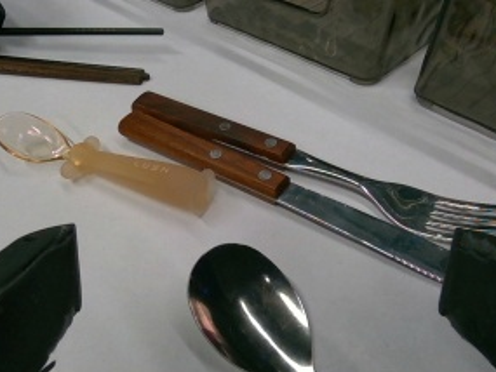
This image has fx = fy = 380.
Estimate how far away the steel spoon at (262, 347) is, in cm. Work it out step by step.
Actual size: about 2.9 cm
Edge pixels: (238, 366), (306, 315)
Size in the image = sqrt((306 - 238)^2 + (366 - 315)^2) = 85 px
Distance = focal length * actual size / size in the image = 380 * 2.9 / 85 = 13.0 cm
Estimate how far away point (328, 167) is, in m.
0.174
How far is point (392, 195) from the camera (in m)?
0.161
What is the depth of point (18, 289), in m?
0.062
